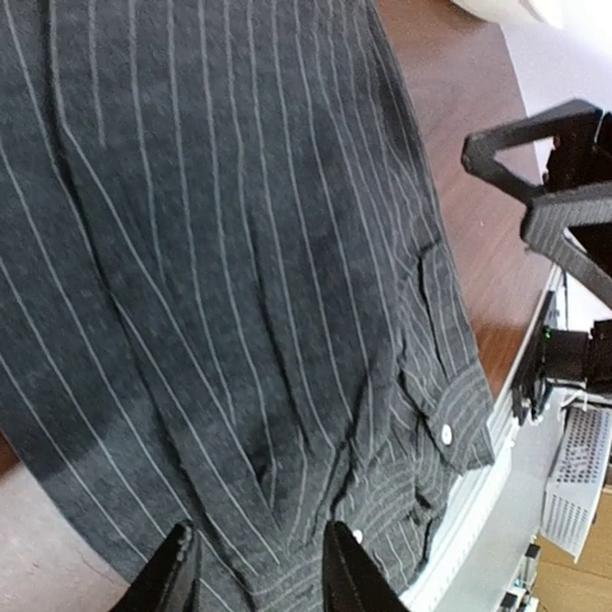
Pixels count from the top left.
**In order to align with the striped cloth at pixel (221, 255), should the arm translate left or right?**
My answer: left.

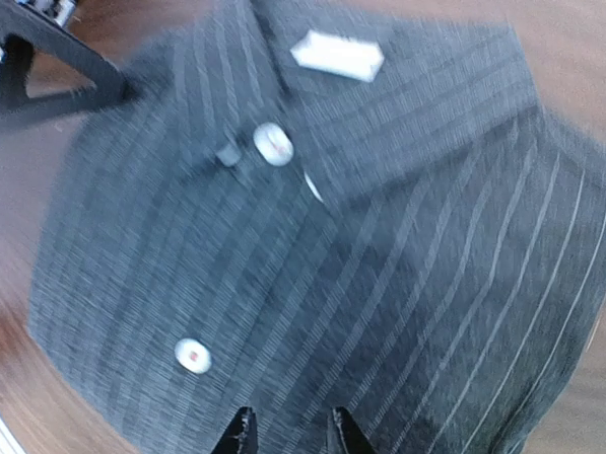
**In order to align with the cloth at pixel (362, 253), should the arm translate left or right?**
My answer: right.

